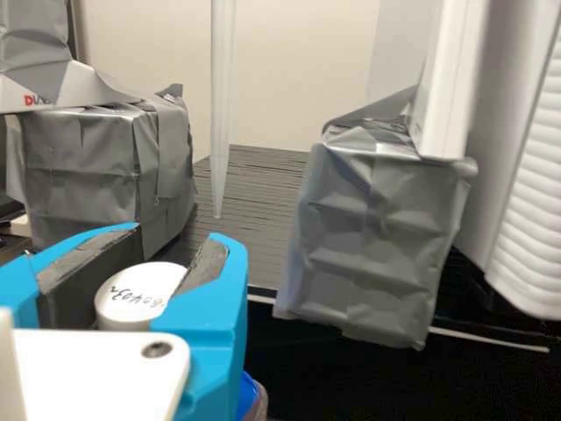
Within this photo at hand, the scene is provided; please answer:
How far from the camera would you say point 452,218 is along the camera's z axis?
20.4 centimetres

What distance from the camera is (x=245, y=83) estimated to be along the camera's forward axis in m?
0.769

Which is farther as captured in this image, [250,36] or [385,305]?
[250,36]

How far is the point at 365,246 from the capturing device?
0.220 m

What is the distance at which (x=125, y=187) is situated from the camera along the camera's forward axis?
26.7cm

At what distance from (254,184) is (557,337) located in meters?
0.369

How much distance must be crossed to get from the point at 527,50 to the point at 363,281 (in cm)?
15.0

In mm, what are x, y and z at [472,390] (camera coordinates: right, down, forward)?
(132, 124, 267)

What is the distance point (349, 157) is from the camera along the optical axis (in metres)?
0.204

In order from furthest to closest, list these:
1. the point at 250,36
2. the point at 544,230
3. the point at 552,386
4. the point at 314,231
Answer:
the point at 250,36 > the point at 552,386 > the point at 314,231 > the point at 544,230

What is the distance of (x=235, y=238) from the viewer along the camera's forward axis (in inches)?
13.97

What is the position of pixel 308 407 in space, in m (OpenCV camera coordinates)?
(0.022, 0.152, 0.298)

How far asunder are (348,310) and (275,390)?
0.110 metres

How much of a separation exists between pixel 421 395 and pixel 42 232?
30.2 cm

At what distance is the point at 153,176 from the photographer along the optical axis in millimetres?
285

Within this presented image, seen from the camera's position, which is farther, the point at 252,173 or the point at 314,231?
the point at 252,173

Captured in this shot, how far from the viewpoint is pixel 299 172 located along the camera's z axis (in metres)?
0.609

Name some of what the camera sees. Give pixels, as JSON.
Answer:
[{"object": "white cap", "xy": [138, 294]}]
